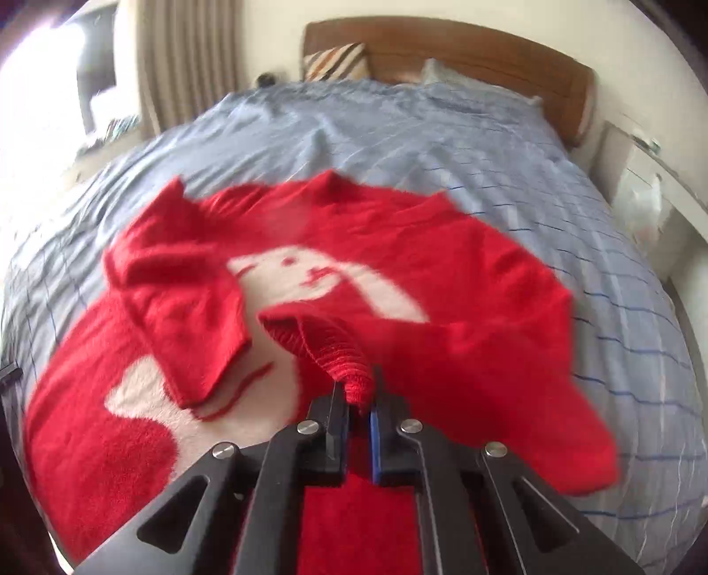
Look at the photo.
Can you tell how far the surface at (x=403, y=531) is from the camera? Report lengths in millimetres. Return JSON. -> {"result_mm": 89}
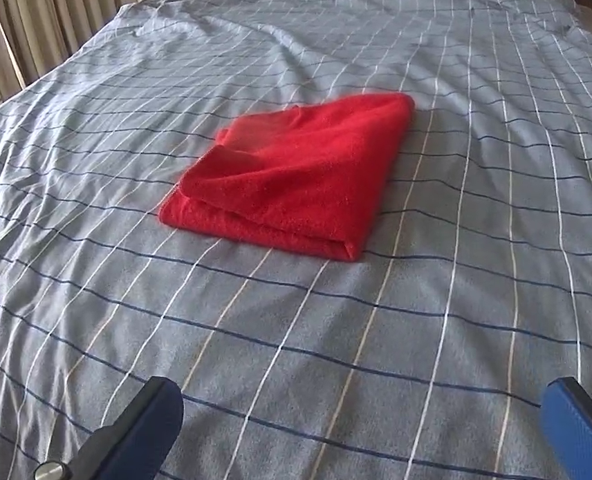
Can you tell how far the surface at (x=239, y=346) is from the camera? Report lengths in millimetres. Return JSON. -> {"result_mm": 271}
